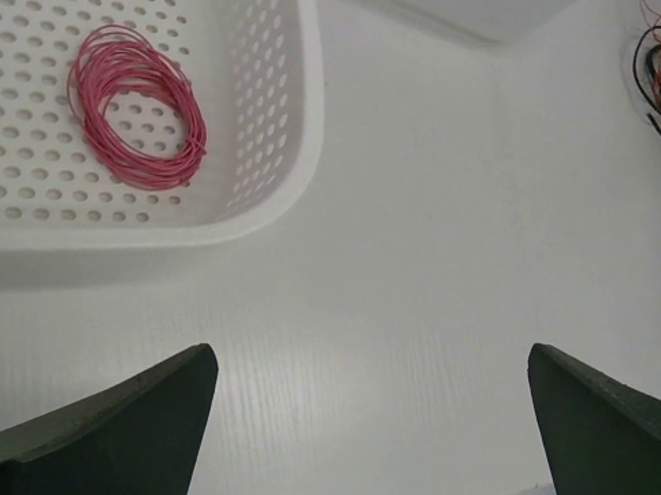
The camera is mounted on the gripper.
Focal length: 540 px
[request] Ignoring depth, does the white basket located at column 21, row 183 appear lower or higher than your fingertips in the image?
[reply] In the image, the white basket located at column 21, row 183 appears higher than the fingertips.
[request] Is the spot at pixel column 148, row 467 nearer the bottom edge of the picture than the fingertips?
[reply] Yes.
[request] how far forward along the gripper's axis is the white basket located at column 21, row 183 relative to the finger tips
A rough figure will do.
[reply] 0.13 m along the approach axis.
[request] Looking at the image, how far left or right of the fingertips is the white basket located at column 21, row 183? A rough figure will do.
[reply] Looks like 0.18 m left.
